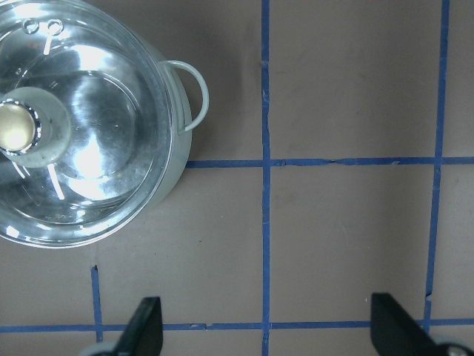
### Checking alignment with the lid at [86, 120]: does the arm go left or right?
left

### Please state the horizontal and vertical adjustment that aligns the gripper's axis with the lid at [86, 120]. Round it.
left: 7 in, up: 4 in

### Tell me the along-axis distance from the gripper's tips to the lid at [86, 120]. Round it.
10 in

